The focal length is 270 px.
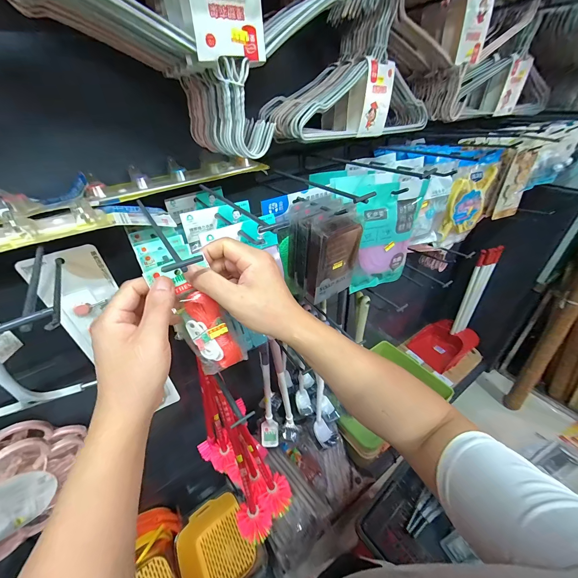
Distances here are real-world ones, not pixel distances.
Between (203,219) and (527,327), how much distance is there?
2118 mm

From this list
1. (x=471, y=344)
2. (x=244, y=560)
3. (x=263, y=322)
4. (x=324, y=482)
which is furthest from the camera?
(x=471, y=344)

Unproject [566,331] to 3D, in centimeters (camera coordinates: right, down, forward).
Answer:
(153.3, 23.6, 146.6)

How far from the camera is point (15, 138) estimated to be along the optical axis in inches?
15.39

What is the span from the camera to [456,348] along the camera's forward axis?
1797 mm

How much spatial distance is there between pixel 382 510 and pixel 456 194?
1027mm

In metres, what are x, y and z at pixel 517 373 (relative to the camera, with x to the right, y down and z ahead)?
(1.585, 0.585, 1.843)

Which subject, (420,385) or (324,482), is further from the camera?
(324,482)

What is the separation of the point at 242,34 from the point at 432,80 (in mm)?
580

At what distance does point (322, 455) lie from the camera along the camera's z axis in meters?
1.097

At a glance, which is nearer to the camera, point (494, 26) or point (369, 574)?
point (369, 574)

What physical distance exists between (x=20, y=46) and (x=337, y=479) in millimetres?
1404

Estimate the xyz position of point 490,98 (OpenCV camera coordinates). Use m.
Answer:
(0.595, -0.563, 0.786)

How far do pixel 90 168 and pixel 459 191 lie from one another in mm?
754

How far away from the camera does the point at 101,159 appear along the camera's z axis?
1.525 feet

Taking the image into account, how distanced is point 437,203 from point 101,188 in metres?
0.668

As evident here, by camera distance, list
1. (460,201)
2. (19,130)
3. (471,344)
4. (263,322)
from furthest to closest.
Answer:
(471,344)
(460,201)
(19,130)
(263,322)

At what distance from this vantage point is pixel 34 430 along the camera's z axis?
22.38 inches

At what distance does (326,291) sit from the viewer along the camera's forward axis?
48.2 centimetres

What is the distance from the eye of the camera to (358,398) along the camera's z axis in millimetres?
319

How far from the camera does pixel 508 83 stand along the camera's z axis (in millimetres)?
751

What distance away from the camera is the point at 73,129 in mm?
423

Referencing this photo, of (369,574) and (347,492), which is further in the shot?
(347,492)
